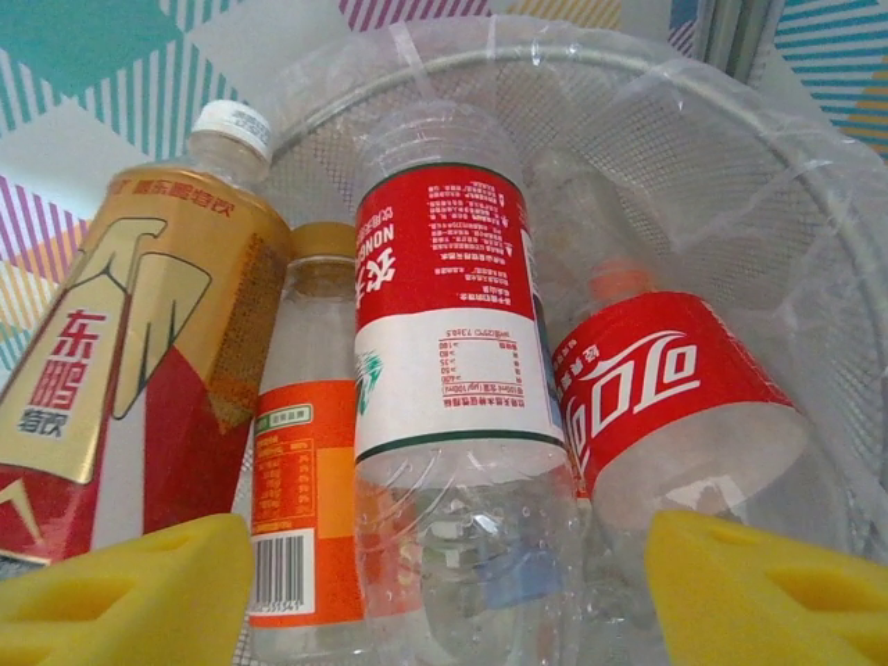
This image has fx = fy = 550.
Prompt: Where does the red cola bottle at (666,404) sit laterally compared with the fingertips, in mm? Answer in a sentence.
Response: The arm's lateral step to align the jaws with the red cola bottle at (666,404) is 59 mm right.

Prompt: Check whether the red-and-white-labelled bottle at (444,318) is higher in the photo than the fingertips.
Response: Yes.

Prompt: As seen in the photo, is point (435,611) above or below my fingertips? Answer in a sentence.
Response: Point (435,611) appears below the fingertips in the photo.

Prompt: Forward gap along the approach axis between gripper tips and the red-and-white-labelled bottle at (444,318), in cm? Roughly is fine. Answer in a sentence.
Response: Only counting the approach direction, the red-and-white-labelled bottle at (444,318) is forward of the fingertip plane by 7 cm.

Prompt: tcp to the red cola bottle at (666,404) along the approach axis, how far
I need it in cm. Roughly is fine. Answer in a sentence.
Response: Along the tool axis, the red cola bottle at (666,404) sits beyond the tool tip by 5 cm.

